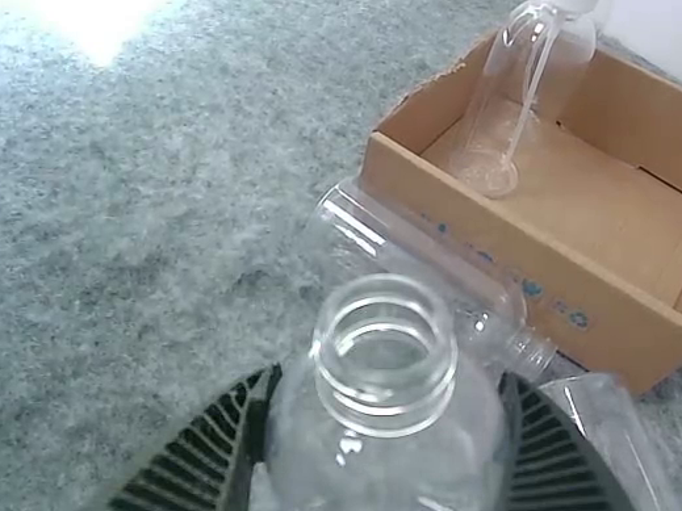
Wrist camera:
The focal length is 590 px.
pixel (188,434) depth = 10.4 centimetres
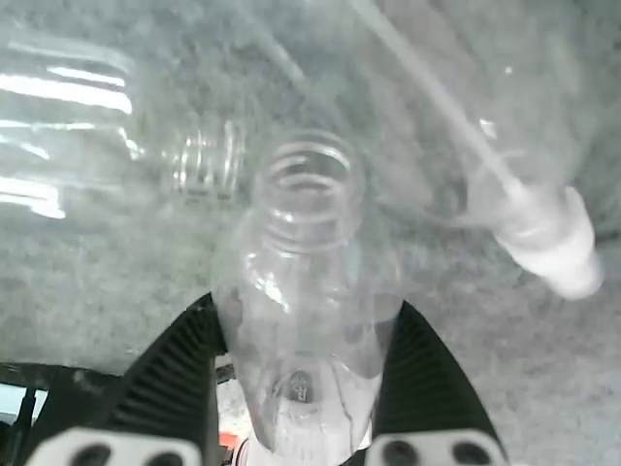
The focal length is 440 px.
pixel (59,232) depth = 15.1 centimetres
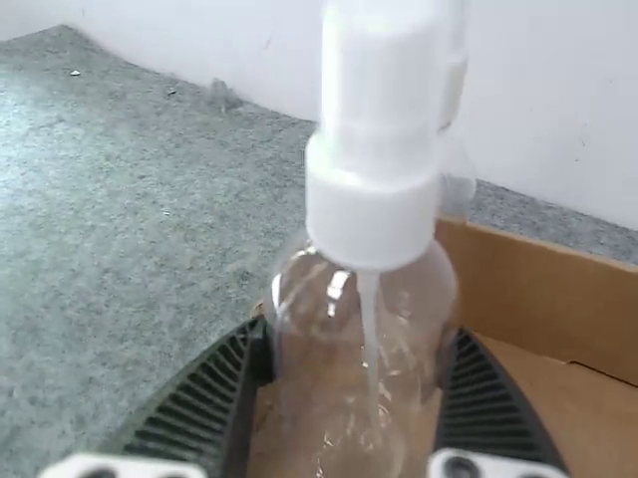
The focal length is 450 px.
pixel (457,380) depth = 9.7 centimetres
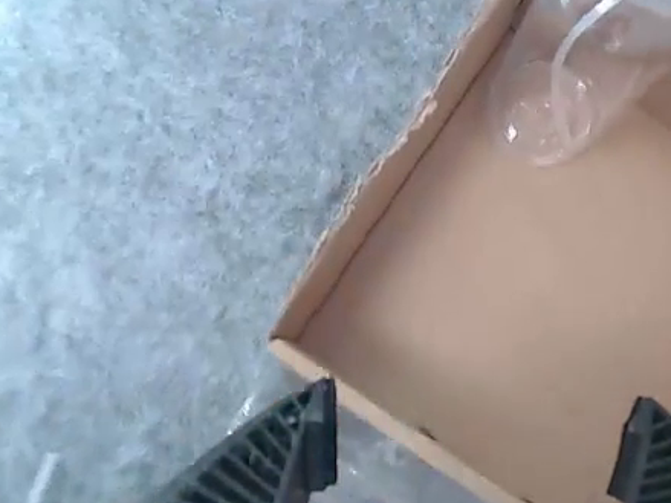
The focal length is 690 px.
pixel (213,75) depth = 25.5 centimetres
